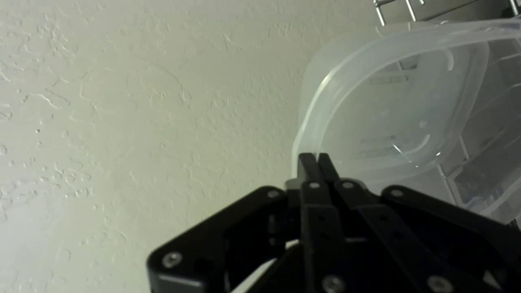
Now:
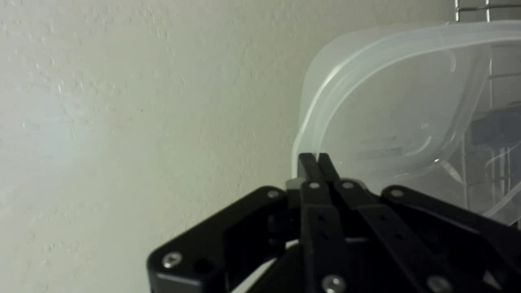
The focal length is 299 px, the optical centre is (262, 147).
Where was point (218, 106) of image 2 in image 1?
hidden
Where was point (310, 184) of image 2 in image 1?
on the gripper
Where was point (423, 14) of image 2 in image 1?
hidden
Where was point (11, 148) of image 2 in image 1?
out of view
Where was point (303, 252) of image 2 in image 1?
on the gripper
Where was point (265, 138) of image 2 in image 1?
hidden
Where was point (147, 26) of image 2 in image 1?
[59, 188]
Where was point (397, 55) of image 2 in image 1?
moved
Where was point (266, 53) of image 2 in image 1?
[212, 162]
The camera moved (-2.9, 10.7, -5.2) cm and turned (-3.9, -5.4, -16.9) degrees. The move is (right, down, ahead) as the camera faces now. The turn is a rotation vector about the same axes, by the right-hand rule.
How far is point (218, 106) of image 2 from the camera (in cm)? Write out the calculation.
In image 1: hidden, so can't triangulate
Estimated depth ≈ 38.0 cm
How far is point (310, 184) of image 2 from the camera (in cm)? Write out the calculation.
In image 1: it moves with the camera, so can't triangulate
Estimated depth ≈ 12.8 cm
